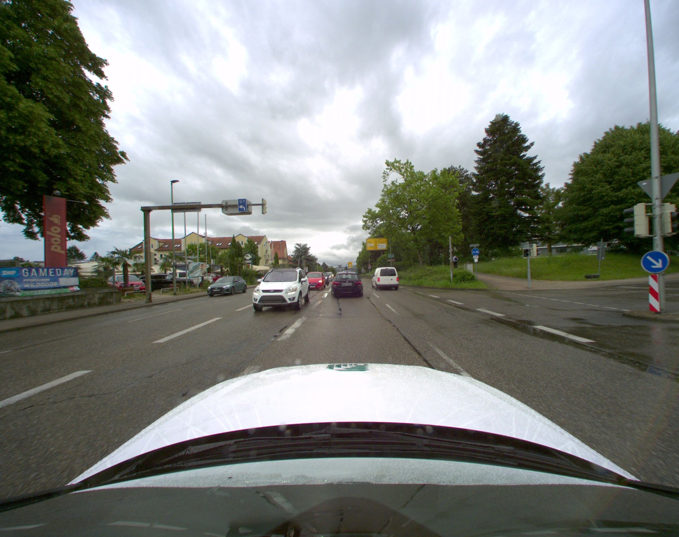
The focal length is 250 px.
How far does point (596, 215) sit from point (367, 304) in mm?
29919

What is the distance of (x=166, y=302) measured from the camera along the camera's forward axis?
15.5 m

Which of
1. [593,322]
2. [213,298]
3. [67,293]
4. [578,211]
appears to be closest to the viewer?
[593,322]

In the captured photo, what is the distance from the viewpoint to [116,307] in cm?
1292

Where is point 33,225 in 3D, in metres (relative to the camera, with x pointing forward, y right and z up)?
(16.33, -20.00, 2.62)

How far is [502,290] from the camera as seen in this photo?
17.2m

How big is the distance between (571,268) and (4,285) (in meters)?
35.1

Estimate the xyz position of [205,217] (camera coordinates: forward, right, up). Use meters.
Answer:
(25.62, -14.02, 4.91)

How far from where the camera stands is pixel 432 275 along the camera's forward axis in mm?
24318

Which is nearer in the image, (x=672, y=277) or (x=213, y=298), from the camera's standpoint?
(x=213, y=298)

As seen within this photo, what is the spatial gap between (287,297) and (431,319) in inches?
203

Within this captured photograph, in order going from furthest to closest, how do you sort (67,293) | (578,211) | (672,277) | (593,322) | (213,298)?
(578,211), (672,277), (213,298), (67,293), (593,322)

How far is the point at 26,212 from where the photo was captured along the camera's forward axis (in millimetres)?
16520

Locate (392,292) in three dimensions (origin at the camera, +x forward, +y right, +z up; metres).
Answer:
(16.94, 3.24, -1.70)

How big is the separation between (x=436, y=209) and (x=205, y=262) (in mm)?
24229

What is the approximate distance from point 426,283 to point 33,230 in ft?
92.7

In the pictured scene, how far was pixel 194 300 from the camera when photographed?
1592 centimetres

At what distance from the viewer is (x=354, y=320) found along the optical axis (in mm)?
7637

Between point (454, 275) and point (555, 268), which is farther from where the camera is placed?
point (555, 268)

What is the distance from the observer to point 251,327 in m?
6.89

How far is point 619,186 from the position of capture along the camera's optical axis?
79.9ft

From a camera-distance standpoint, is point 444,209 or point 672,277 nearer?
point 672,277

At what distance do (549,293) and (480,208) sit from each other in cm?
2201
